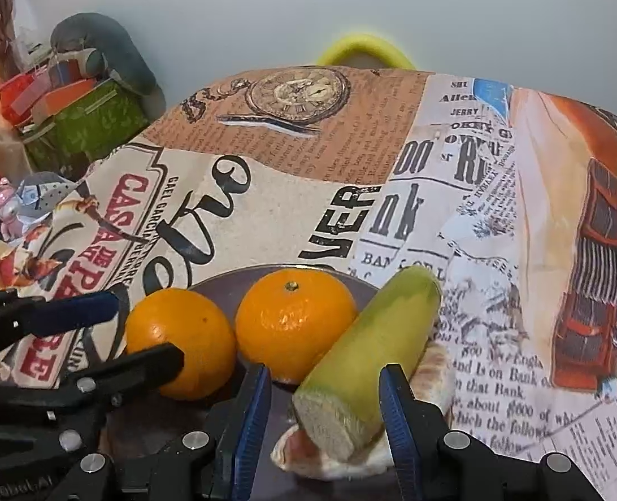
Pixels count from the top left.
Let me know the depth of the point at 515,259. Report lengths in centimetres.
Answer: 21.4 centimetres from the camera.
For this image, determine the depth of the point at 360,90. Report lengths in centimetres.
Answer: 41.0 centimetres.
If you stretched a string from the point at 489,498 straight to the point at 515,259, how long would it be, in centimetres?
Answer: 20.2 centimetres
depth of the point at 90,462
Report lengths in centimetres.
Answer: Around 5.8 centimetres.
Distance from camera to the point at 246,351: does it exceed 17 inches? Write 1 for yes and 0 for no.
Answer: 0
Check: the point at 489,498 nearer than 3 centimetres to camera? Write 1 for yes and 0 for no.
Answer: 0
